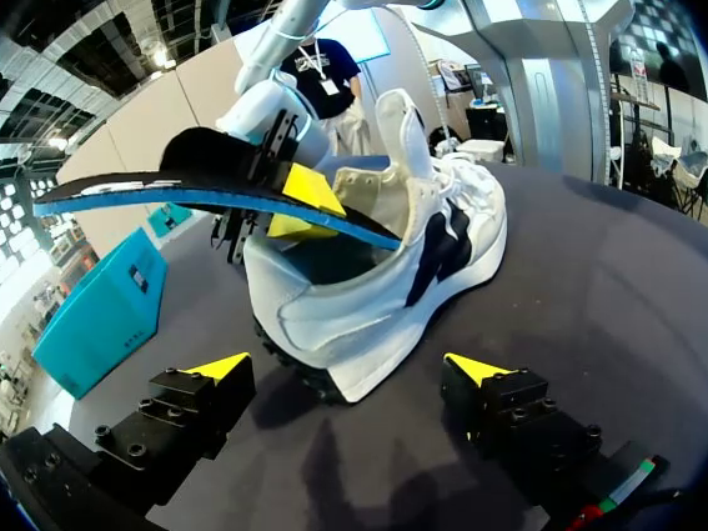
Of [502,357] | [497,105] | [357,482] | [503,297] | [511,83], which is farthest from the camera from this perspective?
[497,105]

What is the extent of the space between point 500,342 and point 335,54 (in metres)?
1.605

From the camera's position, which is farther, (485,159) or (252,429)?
(485,159)

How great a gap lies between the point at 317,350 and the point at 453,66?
3.232m

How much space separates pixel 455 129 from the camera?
8.169 feet

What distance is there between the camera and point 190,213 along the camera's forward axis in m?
1.406

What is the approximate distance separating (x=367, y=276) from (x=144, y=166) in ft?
8.079

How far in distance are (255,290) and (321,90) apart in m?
1.486

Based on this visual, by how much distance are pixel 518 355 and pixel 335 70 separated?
1.580 m

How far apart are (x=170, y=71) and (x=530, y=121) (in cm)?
247.9

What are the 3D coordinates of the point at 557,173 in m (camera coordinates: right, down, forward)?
(0.330, -0.146, 0.313)

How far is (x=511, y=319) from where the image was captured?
179 millimetres

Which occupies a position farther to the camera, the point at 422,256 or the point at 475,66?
the point at 475,66

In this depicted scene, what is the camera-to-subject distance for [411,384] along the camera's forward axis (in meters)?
0.171

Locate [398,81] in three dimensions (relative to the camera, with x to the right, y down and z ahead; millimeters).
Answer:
(463, -1838, 2165)

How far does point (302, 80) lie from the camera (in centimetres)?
117.5

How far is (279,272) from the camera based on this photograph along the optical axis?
0.135m

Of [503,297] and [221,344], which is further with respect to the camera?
[221,344]

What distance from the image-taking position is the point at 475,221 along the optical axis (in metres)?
0.206

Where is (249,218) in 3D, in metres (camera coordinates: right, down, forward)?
(-0.085, -0.038, 0.200)

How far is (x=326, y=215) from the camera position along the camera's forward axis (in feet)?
0.436

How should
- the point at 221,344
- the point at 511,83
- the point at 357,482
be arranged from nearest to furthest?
1. the point at 357,482
2. the point at 221,344
3. the point at 511,83

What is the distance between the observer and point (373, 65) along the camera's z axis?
1989 millimetres
